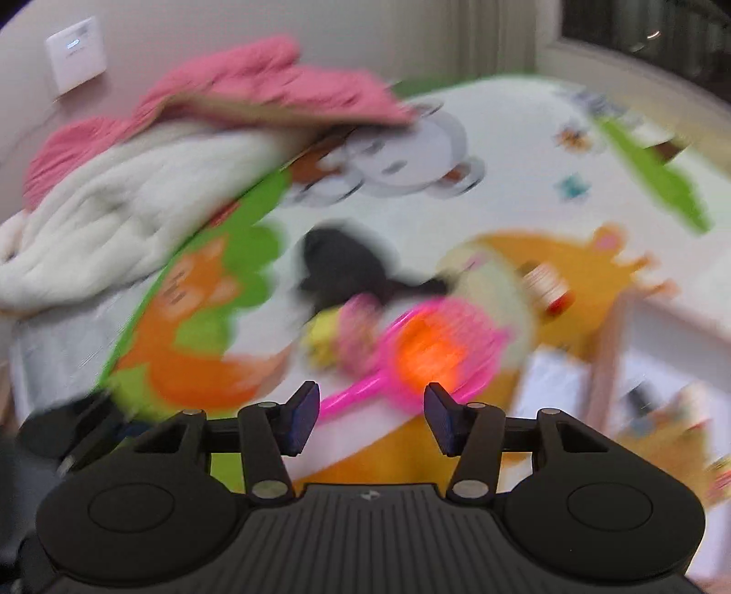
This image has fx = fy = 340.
line length the surface at (x=526, y=411) to the surface at (x=268, y=95) - 482 millimetres
nearest pick (the surface at (x=526, y=411), the surface at (x=212, y=506)) - the surface at (x=212, y=506)
foreground pick, the surface at (x=276, y=360) vs the surface at (x=223, y=167) - the surface at (x=276, y=360)
depth at the surface at (x=268, y=95) - 394 millimetres
the surface at (x=270, y=255) depth estimate - 347 millimetres
range the surface at (x=260, y=213) to the surface at (x=270, y=255) - 69 millimetres
the surface at (x=260, y=213) depth (from camera) - 378 millimetres
